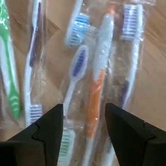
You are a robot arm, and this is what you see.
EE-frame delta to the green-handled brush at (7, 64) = Left: 7.2 cm; up: 2.2 cm; forward: 4.1 cm
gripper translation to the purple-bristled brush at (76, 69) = Left: 0.7 cm; up: 2.1 cm; forward: 3.2 cm
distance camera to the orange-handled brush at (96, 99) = 12.9 cm
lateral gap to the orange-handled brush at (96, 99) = Right: 1.0 cm
